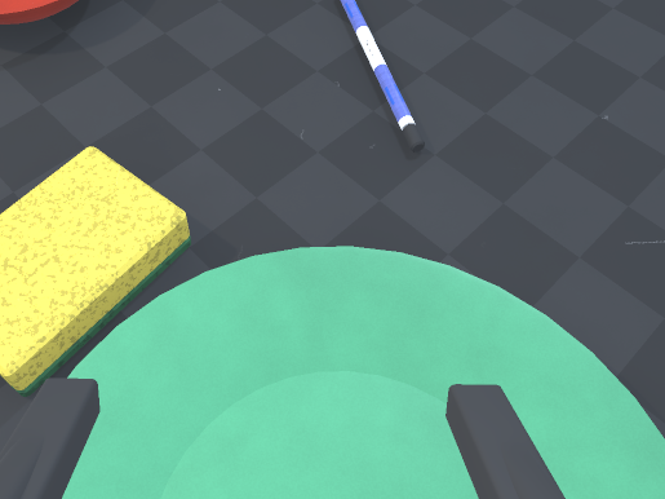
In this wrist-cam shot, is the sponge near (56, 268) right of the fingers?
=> No
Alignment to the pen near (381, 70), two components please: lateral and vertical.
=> Right: 5.7 cm; up: 3.5 cm
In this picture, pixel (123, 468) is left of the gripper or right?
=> Left
